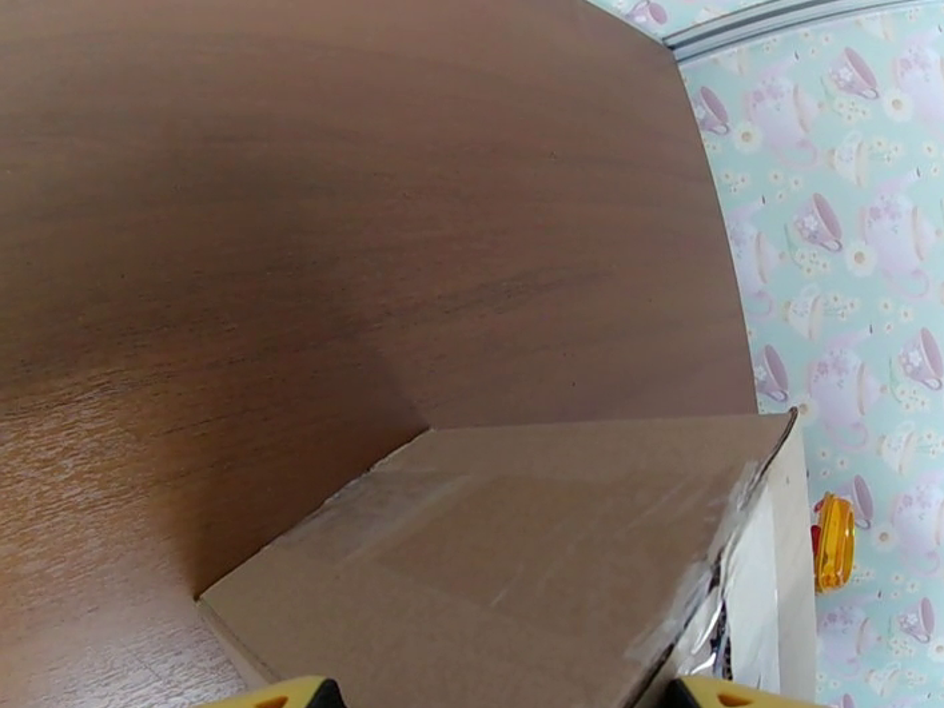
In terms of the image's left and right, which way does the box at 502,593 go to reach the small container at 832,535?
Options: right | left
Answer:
right
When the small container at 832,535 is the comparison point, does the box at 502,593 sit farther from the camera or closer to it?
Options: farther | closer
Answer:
closer
